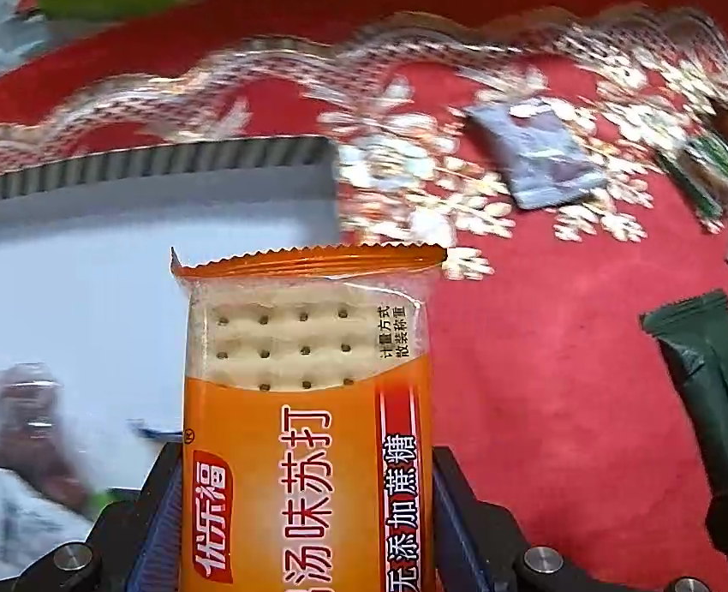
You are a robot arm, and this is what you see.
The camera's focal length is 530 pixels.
Operator: Which one is less deep in the scene, the spot at pixel (314, 306) or the spot at pixel (222, 89)?
A) the spot at pixel (314, 306)
B) the spot at pixel (222, 89)
Robot: A
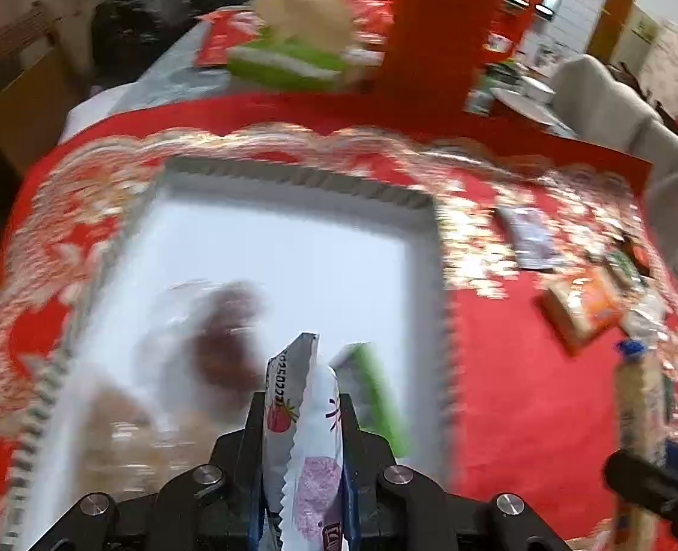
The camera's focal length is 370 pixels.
Operator: Which one is less deep in the scene, the spot at pixel (128, 219) or the spot at pixel (378, 8)?
A) the spot at pixel (128, 219)
B) the spot at pixel (378, 8)
Robot: A
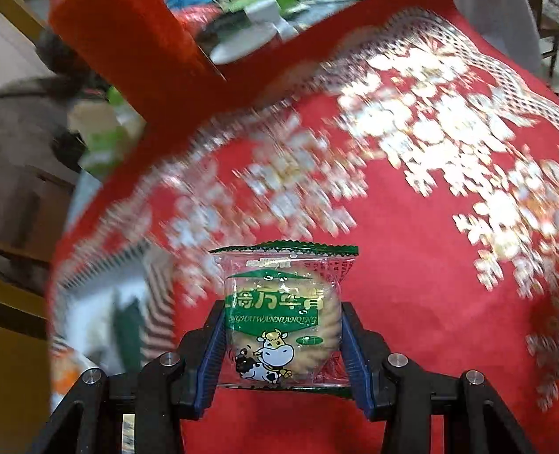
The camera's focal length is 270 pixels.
Operator: Which one is less deep in the scene, the spot at pixel (465, 404) or the spot at pixel (483, 240)?
A) the spot at pixel (483, 240)
B) the spot at pixel (465, 404)
Robot: B
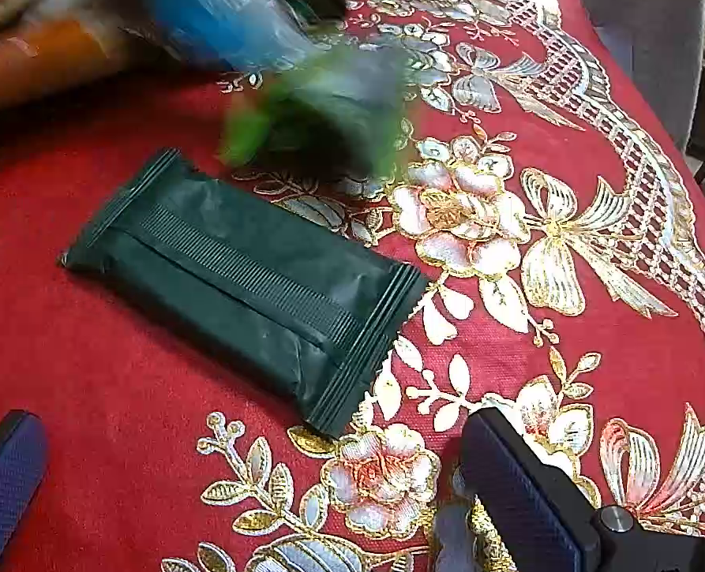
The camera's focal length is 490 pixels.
Operator: Which one is less deep in the scene, the spot at pixel (24, 115) or the spot at pixel (641, 89)?
A) the spot at pixel (641, 89)
B) the spot at pixel (24, 115)
Robot: B
